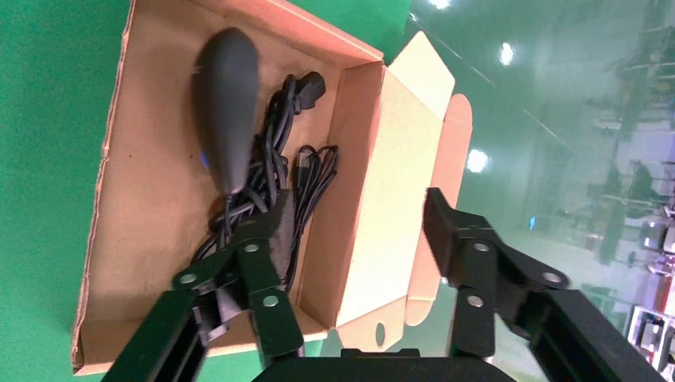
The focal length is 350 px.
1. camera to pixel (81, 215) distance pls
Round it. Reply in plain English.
Pixel (81, 215) appears at a camera distance of 8in.
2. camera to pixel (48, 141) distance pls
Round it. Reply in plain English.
Pixel (48, 141) appears at a camera distance of 8in.
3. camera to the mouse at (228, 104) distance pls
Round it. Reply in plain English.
The mouse at (228, 104) appears at a camera distance of 9in.
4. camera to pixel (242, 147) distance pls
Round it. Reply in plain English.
Pixel (242, 147) appears at a camera distance of 9in.
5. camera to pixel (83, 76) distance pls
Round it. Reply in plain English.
Pixel (83, 76) appears at a camera distance of 8in.
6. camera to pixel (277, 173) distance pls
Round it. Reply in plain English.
Pixel (277, 173) appears at a camera distance of 11in.
